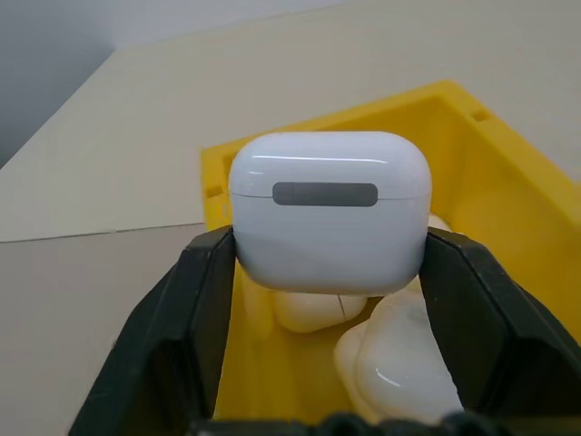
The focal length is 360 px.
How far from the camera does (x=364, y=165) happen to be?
0.082m

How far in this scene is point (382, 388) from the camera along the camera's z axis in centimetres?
10.8

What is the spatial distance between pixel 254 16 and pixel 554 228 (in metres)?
0.485

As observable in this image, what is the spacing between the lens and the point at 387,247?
3.37 inches

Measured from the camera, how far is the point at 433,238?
0.292 ft

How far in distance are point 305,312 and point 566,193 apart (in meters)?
0.098

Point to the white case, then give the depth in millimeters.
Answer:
[328,210], 85 millimeters

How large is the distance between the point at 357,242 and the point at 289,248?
1.7 cm

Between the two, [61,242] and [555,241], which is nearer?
[555,241]

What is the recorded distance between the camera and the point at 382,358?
11.1 cm

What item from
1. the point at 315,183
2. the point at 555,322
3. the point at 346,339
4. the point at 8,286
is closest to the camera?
the point at 555,322

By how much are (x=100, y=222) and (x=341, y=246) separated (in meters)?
0.229

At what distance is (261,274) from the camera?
0.095m

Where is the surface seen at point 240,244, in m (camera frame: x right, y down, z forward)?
(-0.013, 0.007, 0.095)

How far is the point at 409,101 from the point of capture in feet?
0.506

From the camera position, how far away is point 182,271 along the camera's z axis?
0.073 m

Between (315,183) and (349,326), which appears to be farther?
(349,326)

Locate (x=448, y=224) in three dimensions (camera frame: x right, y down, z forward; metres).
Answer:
(0.072, 0.002, 0.162)
